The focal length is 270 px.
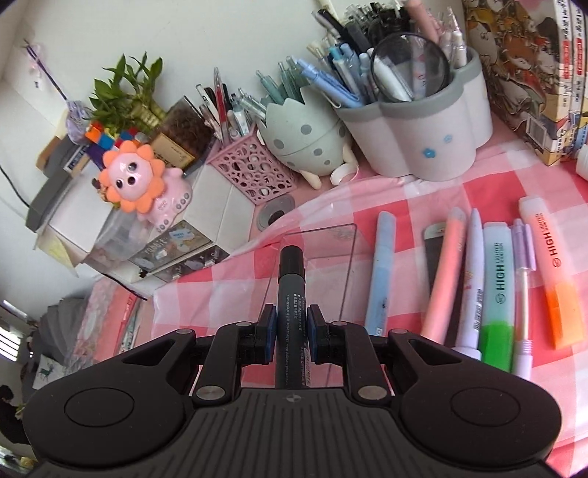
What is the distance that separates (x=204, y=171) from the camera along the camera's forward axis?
0.316 m

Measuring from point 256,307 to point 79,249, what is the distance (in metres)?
0.238

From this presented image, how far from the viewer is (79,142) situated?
285mm

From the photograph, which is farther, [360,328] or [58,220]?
[58,220]

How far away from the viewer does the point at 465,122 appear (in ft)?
0.584

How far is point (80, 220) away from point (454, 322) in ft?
1.338

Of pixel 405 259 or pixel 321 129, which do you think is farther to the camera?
pixel 321 129

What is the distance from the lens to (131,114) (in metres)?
0.263

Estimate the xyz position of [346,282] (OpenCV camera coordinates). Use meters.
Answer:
(0.046, 0.030, 0.235)

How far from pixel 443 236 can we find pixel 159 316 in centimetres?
34.3

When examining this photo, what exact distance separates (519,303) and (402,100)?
17.5cm

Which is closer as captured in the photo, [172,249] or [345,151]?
[345,151]

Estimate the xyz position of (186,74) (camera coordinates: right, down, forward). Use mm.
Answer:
(-136, -223, 281)

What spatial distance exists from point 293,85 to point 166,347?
260mm

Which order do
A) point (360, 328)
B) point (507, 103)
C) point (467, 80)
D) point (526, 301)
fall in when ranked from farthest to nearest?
point (507, 103)
point (467, 80)
point (526, 301)
point (360, 328)

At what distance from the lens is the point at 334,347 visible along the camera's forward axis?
99mm

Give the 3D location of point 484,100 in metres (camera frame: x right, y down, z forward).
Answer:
(0.176, -0.136, 0.178)

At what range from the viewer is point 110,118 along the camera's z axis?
9.51 inches

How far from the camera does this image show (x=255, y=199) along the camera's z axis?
378mm

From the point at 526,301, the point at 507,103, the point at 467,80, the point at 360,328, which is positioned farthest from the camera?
the point at 507,103

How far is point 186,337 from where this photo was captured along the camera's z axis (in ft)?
0.286

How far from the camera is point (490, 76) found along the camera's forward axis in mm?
196
